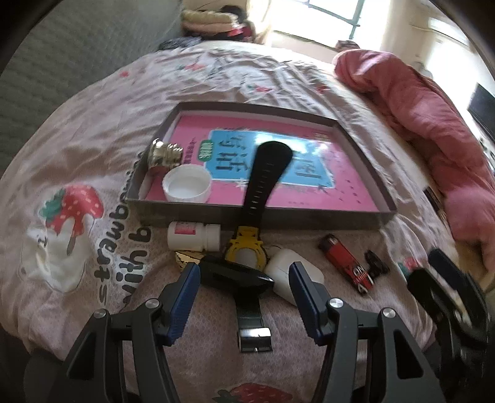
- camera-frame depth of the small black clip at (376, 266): 17.6cm
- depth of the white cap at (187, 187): 18.0cm
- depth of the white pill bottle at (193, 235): 15.7cm
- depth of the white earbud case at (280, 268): 15.8cm
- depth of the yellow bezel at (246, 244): 17.0cm
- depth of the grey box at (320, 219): 17.6cm
